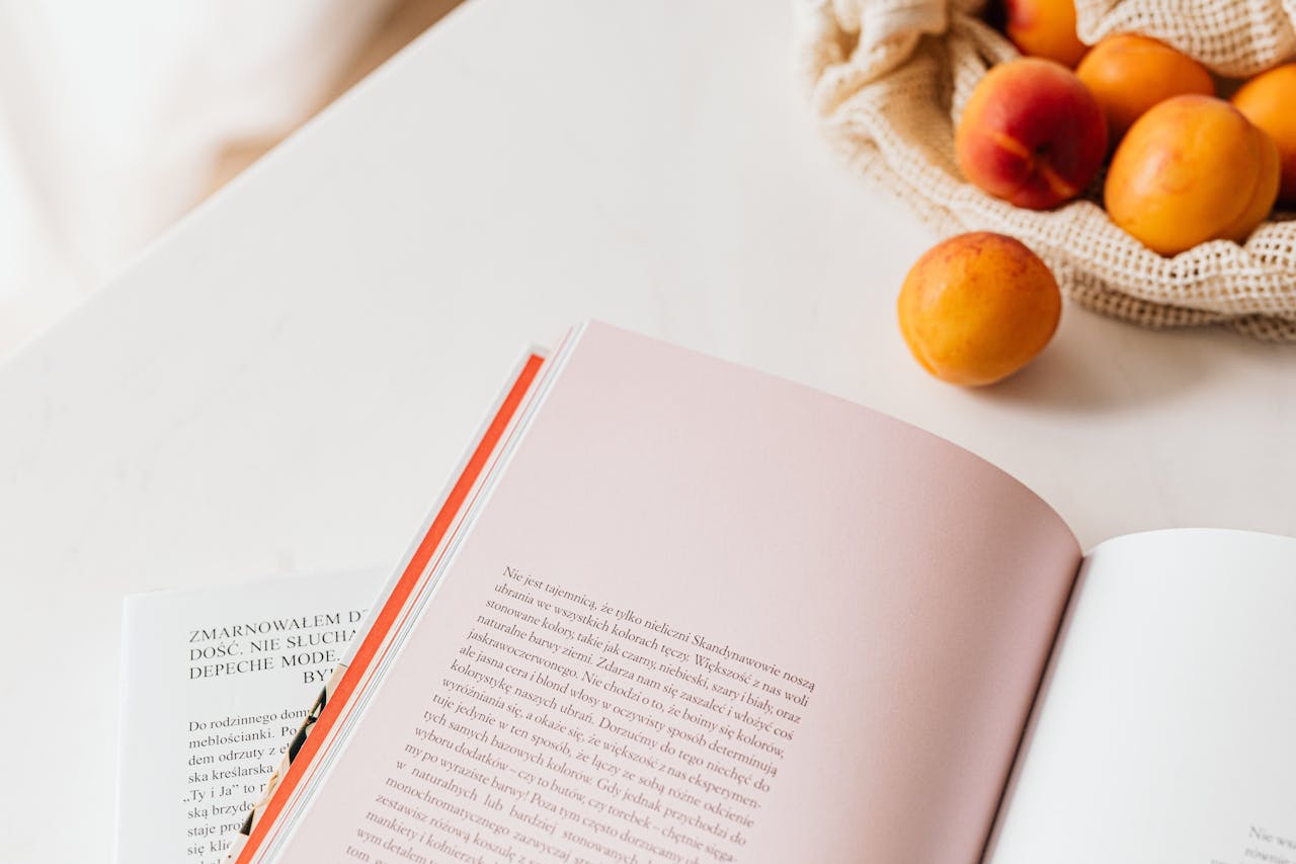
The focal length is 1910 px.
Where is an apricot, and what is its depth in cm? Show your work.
Location: (1191, 175)
Edges: (1106, 202), (1277, 149)
Span in the image = sqrt((1277 - 1106)^2 + (202 - 149)^2) = 179 px
True span ≈ 5.0 cm
Depth = focal length * true span / span in the image = 1910 * 5.0 / 179 = 53.4 cm
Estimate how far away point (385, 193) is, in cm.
59.1
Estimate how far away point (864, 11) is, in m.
0.581
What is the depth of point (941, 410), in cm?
54.5
